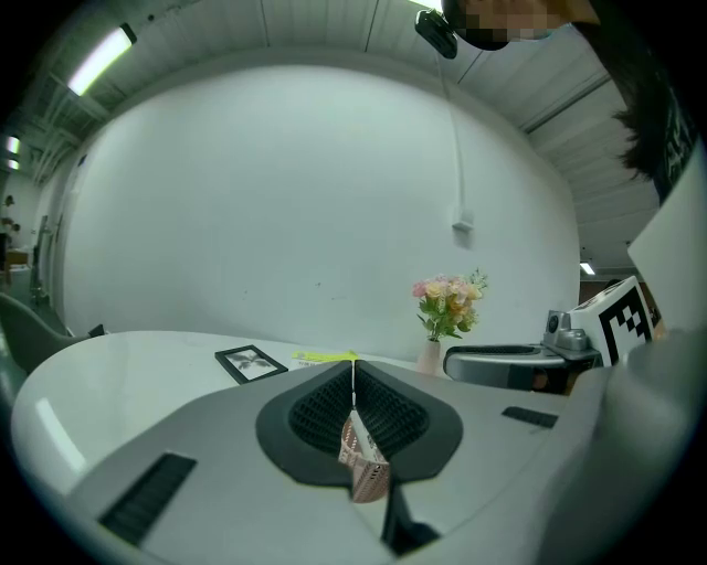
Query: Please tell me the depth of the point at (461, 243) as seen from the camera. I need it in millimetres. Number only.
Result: 635
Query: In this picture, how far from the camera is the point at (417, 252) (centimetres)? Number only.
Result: 60.1
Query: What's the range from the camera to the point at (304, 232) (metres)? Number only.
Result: 0.540
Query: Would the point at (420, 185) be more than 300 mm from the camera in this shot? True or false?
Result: True
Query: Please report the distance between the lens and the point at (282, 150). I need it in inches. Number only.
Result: 20.3
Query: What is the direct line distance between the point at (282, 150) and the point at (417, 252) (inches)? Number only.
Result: 25.8
